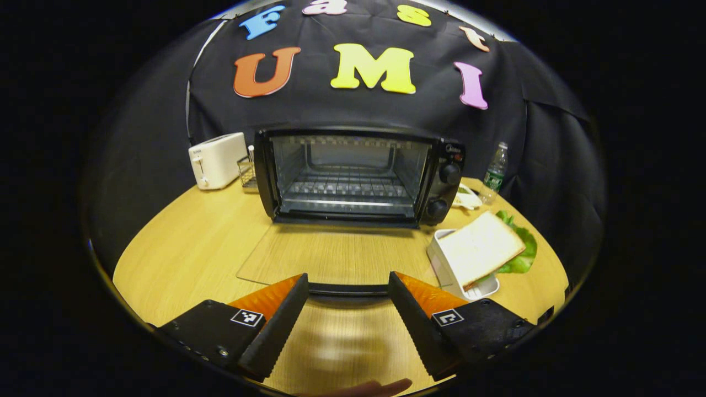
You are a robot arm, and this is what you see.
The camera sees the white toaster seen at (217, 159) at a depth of 14.2 in.
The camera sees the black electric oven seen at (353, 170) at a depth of 18.0 in.
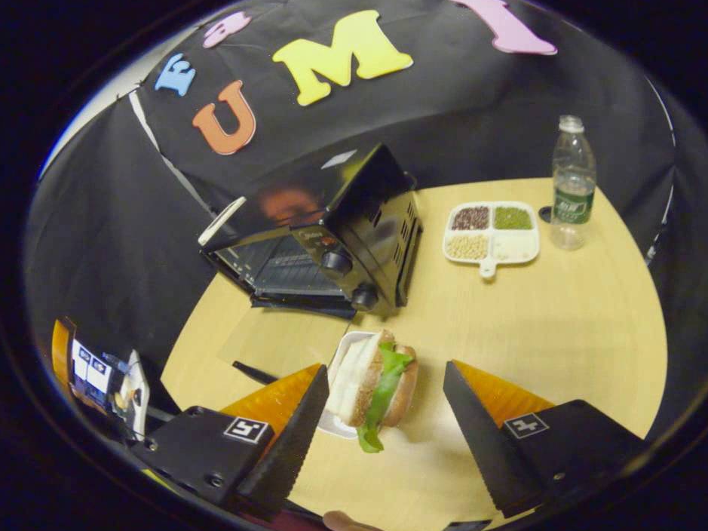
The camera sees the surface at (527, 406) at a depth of 2.7 in.
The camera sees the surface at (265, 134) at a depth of 26.1 in.
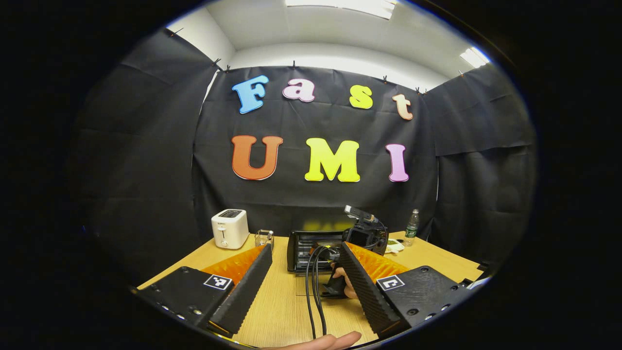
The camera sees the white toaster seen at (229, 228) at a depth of 19.8 in.
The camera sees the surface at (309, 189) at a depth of 33.9 in.
